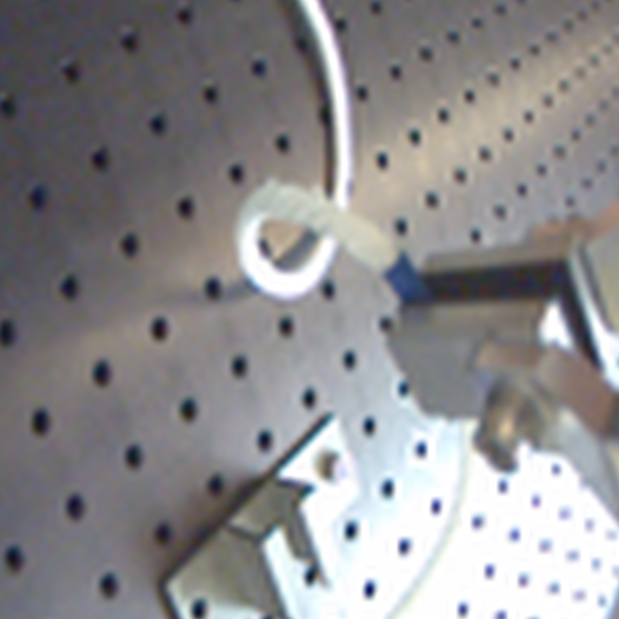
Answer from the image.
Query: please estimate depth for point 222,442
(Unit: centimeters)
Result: About 26.0 centimeters
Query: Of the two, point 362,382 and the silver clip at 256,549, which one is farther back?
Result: Point 362,382
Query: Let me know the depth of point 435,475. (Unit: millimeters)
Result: About 334 millimeters
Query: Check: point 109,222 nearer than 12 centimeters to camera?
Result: No
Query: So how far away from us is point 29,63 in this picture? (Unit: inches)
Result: About 8.5 inches
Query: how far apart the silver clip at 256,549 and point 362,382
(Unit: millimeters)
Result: About 85 millimeters
